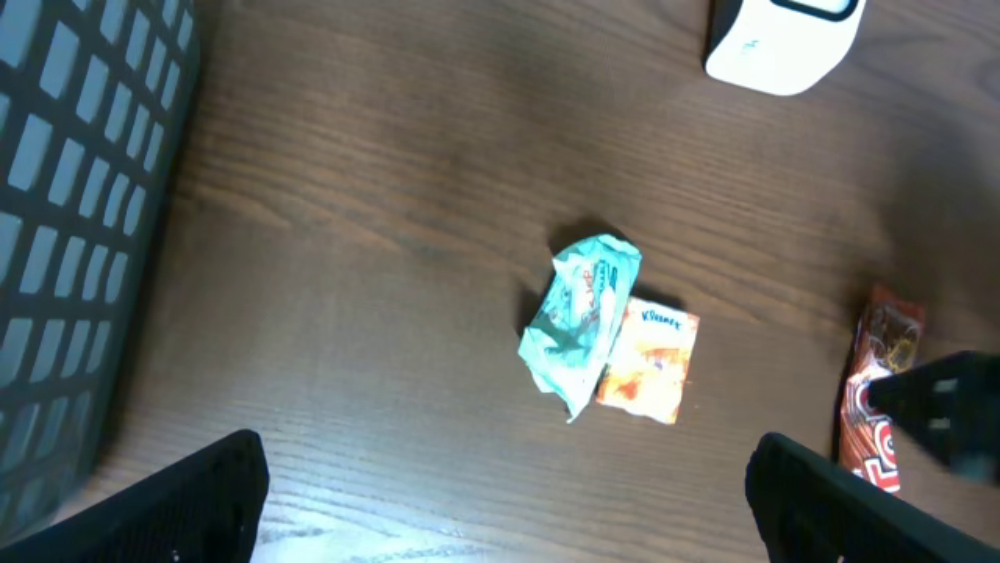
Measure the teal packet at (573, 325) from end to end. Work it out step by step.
True size ≈ 10.9 cm
Edge pixels: (548, 391), (610, 234)
Size in the image = √((610 - 548)² + (391 - 234)²) = 169 px
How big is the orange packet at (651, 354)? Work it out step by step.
True size ≈ 7.4 cm
Edge pixels: (634, 415), (666, 307)
Size in the image = √((666 - 634)² + (415 - 307)²) = 113 px
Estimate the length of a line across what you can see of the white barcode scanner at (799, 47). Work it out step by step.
True size ≈ 9.2 cm
Edge pixels: (710, 47), (849, 47)
Size in the image = 849 - 710 = 139 px
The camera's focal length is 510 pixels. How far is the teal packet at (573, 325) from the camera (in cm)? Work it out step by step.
Distance from the camera = focal length × true size / size in the image = 510 × 10.9 / 169 = 32.9 cm
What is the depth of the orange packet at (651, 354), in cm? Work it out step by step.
Distance from the camera = focal length × true size / size in the image = 510 × 7.4 / 113 = 33.4 cm
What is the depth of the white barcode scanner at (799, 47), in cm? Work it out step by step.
Distance from the camera = focal length × true size / size in the image = 510 × 9.2 / 139 = 33.8 cm
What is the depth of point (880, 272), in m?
0.40
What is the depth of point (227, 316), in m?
0.32
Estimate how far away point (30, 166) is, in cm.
18.5
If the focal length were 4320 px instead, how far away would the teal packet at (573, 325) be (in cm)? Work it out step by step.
Distance from the camera = focal length × true size / size in the image = 4320 × 10.9 / 169 = 278.6 cm
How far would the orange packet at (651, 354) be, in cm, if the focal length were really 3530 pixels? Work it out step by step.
Distance from the camera = focal length × true size / size in the image = 3530 × 7.4 / 113 = 231.2 cm
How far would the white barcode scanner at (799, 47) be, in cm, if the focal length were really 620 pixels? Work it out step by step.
Distance from the camera = focal length × true size / size in the image = 620 × 9.2 / 139 = 41.0 cm
